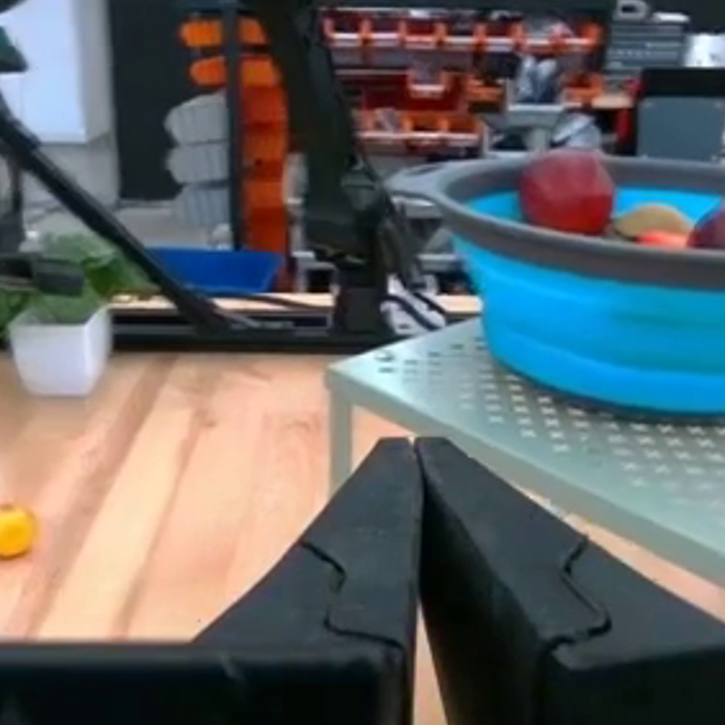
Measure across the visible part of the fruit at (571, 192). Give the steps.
Physical span: about 4.4 cm
Edges: (520, 192), (613, 192)
Apparent span = 613 - 520 = 93 px
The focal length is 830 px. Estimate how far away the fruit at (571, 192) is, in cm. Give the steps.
Distance from the camera = focal length * physical span / apparent span = 830 * 4.4 / 93 = 39.3 cm
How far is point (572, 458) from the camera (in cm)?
30.6
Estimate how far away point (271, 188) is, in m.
2.910
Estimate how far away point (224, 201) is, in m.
2.988
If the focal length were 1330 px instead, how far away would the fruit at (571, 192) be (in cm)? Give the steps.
Distance from the camera = focal length * physical span / apparent span = 1330 * 4.4 / 93 = 62.9 cm
